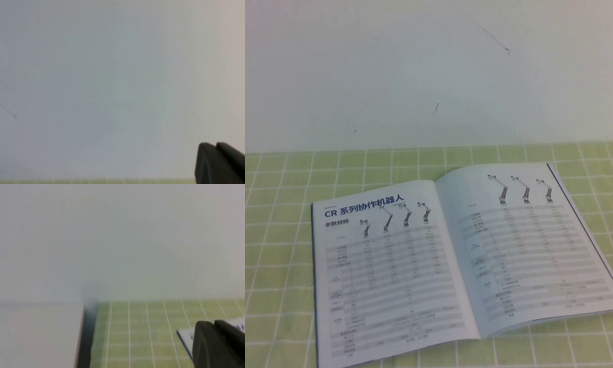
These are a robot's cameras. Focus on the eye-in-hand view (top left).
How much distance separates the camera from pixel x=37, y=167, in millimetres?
600mm.
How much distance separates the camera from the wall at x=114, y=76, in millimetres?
548mm.
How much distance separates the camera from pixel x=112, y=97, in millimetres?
563mm.
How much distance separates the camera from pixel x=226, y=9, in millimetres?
532mm.
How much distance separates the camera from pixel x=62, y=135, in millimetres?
579mm.
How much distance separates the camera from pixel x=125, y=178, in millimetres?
640mm.
